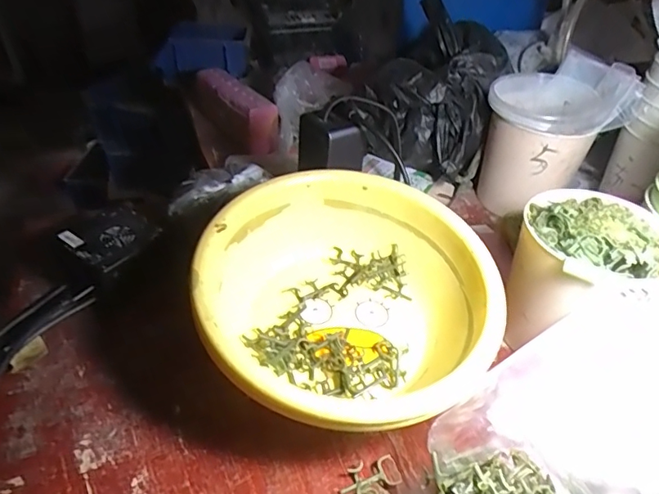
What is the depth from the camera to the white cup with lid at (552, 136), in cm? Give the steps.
Edges: (518, 73), (518, 213)
Physical size across the view ≈ 16.4 cm
Apparent size = 213 - 73 = 140 px
Focal length ≈ 490 px
Depth = focal length × physical size / apparent size = 490 × 16.4 / 140 = 57.4 cm
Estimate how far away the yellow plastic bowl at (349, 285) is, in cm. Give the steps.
Edges: (191, 300), (505, 300)
Physical size across the view ≈ 24.7 cm
Apparent size = 505 - 191 = 314 px
Depth = focal length × physical size / apparent size = 490 × 24.7 / 314 = 38.5 cm
